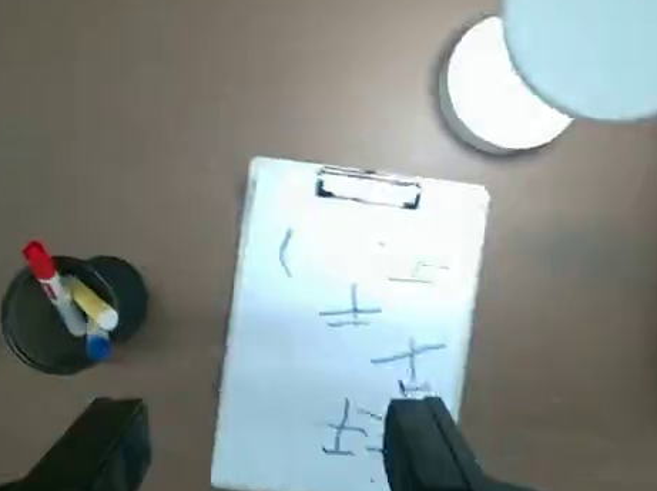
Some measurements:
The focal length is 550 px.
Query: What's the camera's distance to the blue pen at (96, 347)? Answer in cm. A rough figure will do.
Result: 38 centimeters.
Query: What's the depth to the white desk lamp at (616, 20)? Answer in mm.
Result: 290 millimeters.
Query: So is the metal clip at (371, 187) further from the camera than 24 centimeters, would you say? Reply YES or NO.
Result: YES.
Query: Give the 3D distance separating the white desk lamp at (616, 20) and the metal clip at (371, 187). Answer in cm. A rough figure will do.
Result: 25 centimeters.
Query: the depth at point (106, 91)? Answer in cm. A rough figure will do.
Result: 49 centimeters.
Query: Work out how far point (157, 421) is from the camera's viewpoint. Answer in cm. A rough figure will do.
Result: 51 centimeters.
